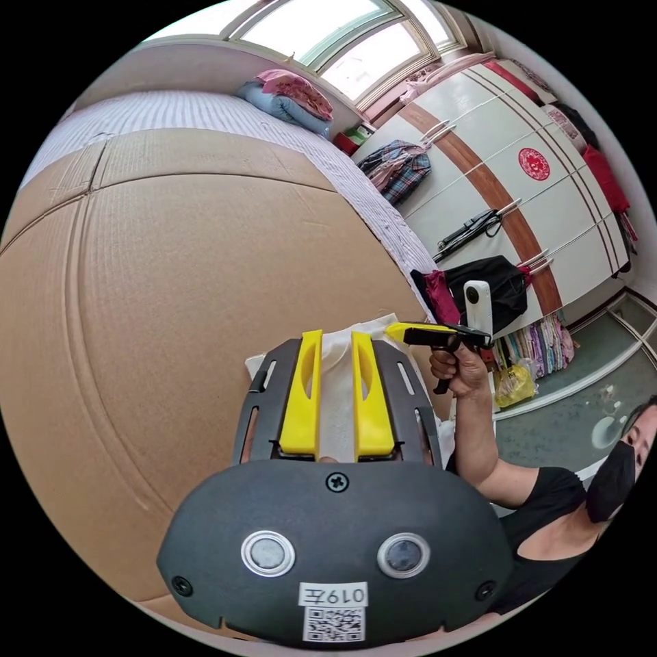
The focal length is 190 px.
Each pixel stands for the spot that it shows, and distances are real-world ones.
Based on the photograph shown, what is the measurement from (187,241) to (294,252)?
21.5 centimetres

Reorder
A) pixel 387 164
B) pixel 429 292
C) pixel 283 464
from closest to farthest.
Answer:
1. pixel 283 464
2. pixel 429 292
3. pixel 387 164

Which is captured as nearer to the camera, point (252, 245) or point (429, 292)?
point (252, 245)

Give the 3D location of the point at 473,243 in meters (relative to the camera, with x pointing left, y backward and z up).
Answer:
(-1.638, -1.757, 1.043)

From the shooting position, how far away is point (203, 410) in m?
0.183

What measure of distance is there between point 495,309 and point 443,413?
1.929 m

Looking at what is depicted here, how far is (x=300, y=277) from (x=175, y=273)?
22.4 centimetres

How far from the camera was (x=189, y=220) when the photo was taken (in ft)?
0.819

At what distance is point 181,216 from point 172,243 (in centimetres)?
7.0

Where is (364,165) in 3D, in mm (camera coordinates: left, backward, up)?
(-402, -1900, 2140)

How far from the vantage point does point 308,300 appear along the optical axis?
1.166ft

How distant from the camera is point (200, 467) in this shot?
0.153 meters

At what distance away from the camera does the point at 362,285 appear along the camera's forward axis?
497mm

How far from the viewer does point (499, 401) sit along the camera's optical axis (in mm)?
1756

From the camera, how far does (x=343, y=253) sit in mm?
507

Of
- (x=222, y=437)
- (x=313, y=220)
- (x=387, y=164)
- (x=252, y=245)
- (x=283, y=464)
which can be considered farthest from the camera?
(x=387, y=164)

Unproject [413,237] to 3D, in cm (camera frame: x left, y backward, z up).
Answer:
(-61.8, -129.7, 73.6)

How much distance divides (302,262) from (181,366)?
0.299 metres

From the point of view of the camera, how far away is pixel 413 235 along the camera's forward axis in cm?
132.7

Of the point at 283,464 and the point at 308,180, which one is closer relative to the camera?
the point at 283,464

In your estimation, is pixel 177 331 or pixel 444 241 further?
pixel 444 241

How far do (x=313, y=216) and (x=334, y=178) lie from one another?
25.94 inches

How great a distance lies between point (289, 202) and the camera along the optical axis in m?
0.452
